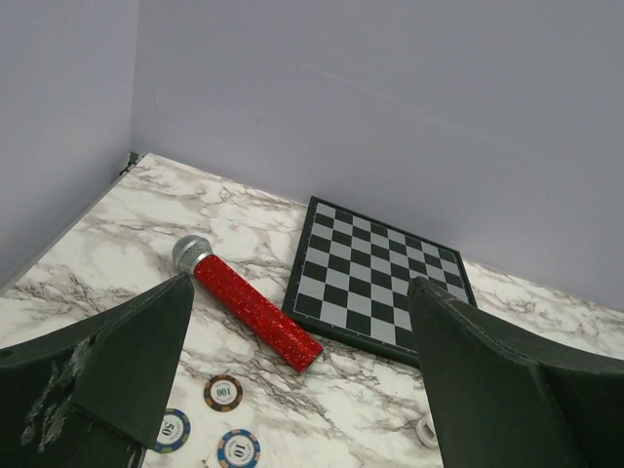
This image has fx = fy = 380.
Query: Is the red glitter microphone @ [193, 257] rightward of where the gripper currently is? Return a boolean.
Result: False
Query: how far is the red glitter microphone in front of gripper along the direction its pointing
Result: Looks like 20.4cm.
